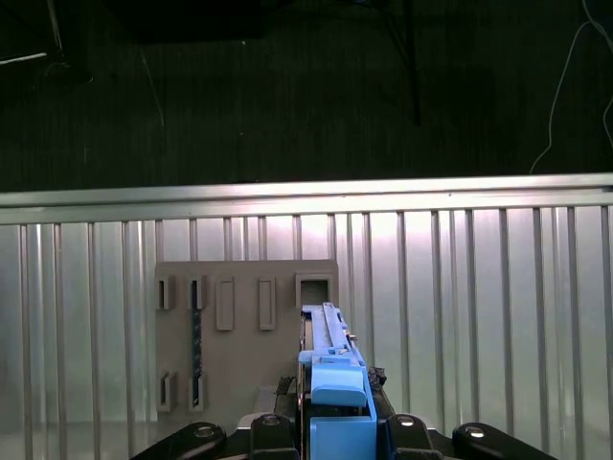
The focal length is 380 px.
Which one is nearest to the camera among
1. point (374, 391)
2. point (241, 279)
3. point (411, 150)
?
point (374, 391)

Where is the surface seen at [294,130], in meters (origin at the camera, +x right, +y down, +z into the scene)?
(-0.041, -0.345, 1.260)

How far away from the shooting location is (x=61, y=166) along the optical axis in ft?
4.167

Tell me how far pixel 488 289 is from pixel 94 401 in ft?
1.540

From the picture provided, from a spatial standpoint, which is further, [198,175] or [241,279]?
[198,175]

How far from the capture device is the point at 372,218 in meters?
0.435

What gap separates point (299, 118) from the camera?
126.1cm

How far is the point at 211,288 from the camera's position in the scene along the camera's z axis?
419mm

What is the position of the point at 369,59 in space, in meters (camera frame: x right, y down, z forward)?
(0.209, -0.585, 1.263)

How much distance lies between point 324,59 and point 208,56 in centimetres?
39.1

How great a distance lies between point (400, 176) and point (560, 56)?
2.261 feet

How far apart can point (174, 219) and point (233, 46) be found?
41.06 inches

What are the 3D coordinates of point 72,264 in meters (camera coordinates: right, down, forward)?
(-0.270, 0.035, 0.431)

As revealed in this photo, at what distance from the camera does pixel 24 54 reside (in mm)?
1279

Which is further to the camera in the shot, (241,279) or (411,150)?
(411,150)

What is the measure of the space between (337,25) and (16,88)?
111.1 cm

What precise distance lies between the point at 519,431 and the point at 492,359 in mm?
89

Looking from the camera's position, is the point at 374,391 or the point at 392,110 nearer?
the point at 374,391

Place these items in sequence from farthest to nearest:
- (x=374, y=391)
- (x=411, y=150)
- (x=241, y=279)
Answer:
(x=411, y=150)
(x=241, y=279)
(x=374, y=391)

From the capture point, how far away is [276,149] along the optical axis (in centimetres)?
126.0

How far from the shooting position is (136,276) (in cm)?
43.2

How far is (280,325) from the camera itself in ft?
1.379

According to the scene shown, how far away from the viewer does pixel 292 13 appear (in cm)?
127.0
